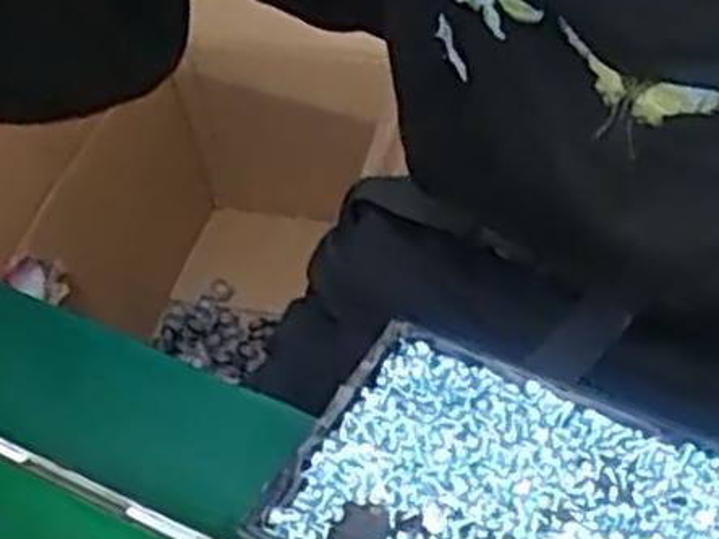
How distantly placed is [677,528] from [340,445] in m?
0.097

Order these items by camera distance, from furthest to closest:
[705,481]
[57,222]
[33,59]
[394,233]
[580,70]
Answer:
1. [57,222]
2. [394,233]
3. [33,59]
4. [580,70]
5. [705,481]

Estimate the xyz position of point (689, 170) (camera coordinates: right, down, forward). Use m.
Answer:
(0.102, -0.031, 0.318)

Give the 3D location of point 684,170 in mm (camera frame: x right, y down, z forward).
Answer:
(101, -31, 318)

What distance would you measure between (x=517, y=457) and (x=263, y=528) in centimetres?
7.4

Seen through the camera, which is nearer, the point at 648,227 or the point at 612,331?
the point at 648,227

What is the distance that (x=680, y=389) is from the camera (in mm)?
406

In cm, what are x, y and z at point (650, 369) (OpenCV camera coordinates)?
(11.7, 4.0, 40.6)

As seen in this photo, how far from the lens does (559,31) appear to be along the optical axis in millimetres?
315

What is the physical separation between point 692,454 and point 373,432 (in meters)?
0.092

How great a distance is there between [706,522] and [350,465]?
10.1 centimetres

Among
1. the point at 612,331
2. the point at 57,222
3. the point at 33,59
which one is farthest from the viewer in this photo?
the point at 57,222

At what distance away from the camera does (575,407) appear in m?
0.303

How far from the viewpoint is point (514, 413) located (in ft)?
0.981

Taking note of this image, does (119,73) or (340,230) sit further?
(340,230)

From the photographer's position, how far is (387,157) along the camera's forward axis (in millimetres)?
834

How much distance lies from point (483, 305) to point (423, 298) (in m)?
0.033

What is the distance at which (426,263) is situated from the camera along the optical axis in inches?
18.95

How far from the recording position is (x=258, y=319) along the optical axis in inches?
49.45

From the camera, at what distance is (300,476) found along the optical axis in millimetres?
289

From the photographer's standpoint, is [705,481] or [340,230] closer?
[705,481]

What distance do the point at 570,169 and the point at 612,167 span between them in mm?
18

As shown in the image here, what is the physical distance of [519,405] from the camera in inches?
11.89
